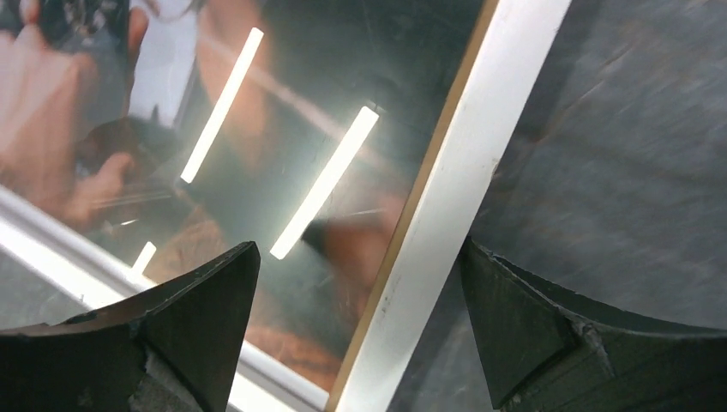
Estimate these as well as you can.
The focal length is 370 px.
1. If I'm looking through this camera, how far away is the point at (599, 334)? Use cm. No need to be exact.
6 cm
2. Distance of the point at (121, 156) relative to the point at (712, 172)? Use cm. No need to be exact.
26 cm
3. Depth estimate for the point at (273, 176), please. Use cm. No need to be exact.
18 cm
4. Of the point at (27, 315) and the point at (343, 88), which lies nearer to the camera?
the point at (343, 88)
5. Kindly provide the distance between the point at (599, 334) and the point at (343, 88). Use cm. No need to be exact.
13 cm
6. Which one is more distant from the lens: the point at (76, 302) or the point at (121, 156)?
the point at (76, 302)
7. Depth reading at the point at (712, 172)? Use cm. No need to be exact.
12 cm
